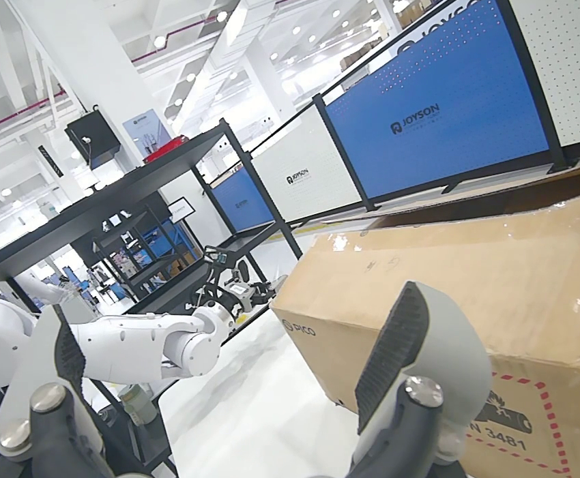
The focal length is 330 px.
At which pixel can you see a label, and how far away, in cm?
[525, 436], 21.1 cm

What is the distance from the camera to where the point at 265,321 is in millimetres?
770

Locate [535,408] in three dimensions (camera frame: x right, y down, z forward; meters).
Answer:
(0.138, 0.096, 0.194)

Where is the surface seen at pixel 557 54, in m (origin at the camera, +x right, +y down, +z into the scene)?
(1.397, -0.966, 1.922)

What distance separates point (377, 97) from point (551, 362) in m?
2.899

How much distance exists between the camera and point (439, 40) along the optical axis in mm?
2296

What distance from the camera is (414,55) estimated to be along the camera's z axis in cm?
244.2

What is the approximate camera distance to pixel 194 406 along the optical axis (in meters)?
0.573

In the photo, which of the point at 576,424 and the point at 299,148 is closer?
the point at 576,424

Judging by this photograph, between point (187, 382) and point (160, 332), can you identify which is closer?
point (160, 332)

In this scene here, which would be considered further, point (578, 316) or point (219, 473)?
point (219, 473)

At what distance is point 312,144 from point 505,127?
1649mm

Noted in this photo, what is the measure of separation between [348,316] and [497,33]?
7.949 feet

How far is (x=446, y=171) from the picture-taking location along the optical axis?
8.968 ft

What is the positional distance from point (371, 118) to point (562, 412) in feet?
9.711

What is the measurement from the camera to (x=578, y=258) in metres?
0.202

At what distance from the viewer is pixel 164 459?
0.764 m

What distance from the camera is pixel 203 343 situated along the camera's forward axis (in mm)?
538
